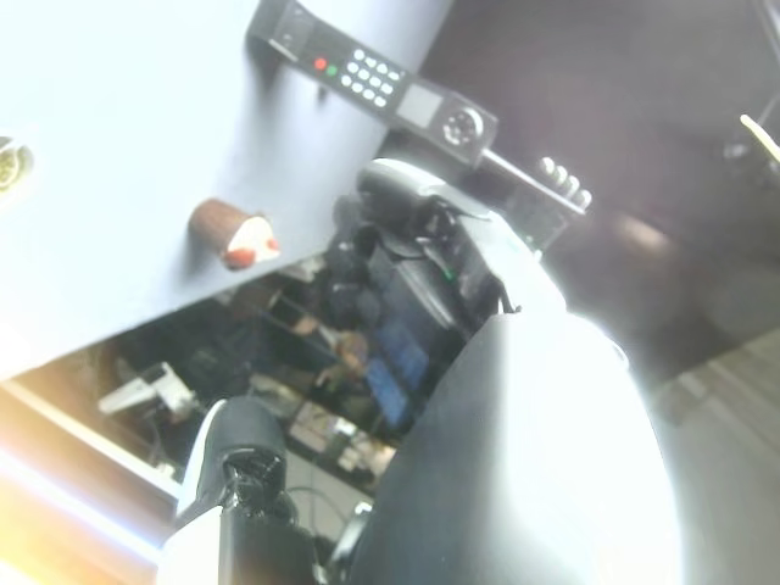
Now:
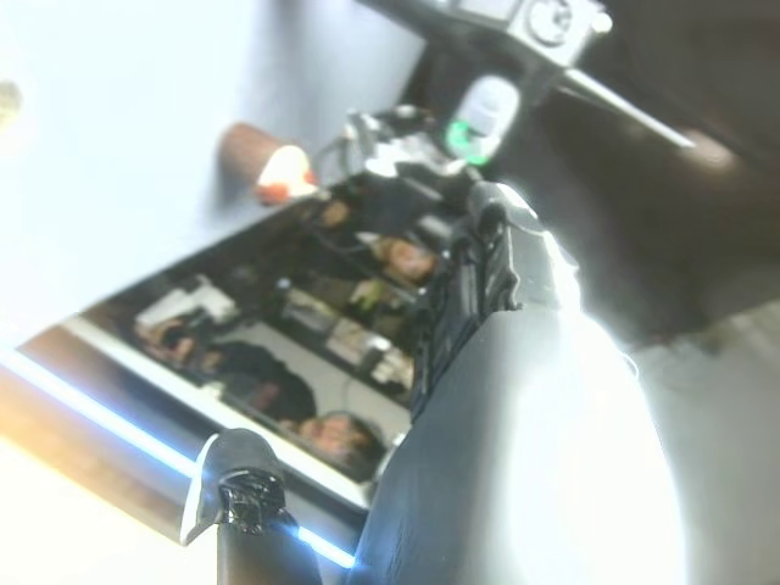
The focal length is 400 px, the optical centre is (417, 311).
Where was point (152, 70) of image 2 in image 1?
[134, 149]
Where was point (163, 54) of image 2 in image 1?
[145, 137]
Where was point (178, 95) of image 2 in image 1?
[155, 171]
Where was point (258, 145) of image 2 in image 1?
[229, 216]
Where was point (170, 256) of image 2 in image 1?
[136, 318]
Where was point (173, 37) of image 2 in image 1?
[154, 124]
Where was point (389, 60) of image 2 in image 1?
[348, 152]
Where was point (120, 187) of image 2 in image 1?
[95, 248]
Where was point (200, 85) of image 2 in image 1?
[175, 164]
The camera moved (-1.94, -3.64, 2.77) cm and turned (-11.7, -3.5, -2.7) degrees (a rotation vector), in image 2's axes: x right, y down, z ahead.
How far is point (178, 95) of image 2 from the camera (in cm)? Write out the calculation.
Same point in image 1: (155, 171)
Lens distortion: small
Corrected for the turn = (155, 171) rotated by (11.7, 3.5, 2.7) degrees = (174, 66)
Parallax in y = 66 - 95 = -29 px
Pixels from centre = 66 - 311 = -245 px
Depth = (focal length × move down - pixels from centre × move ahead) / parallax = (400 × (-3.64) - (-245) × 2.77) / (-29) = (-1456 - (-678.65)) / (-29) = -777.35 / (-29) = 26.8 cm
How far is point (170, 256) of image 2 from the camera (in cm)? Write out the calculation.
Same point in image 1: (136, 318)
Lens distortion: small
Corrected for the turn = (136, 318) rotated by (11.7, 3.5, 2.7) degrees = (168, 224)
Parallax in y = 224 - 256 = -32 px
Pixels from centre = 224 - 311 = -87 px
Depth = (focal length × move down - pixels from centre × move ahead) / parallax = (400 × (-3.64) - (-87) × 2.77) / (-32) = (-1456 - (-240.99)) / (-32) = -1215.01 / (-32) = 38.0 cm
